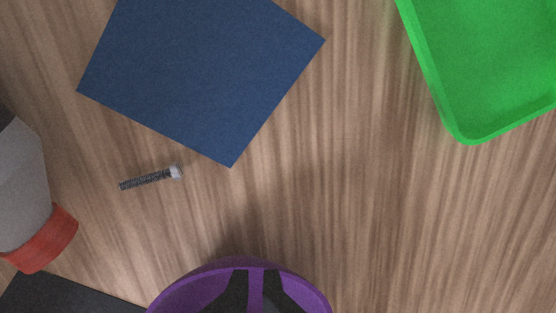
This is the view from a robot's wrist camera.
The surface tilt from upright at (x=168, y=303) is 39 deg.
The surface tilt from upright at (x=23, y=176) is 13 deg.
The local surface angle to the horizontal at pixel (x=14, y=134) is 86 deg.
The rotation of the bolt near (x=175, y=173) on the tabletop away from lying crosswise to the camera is 15 deg.
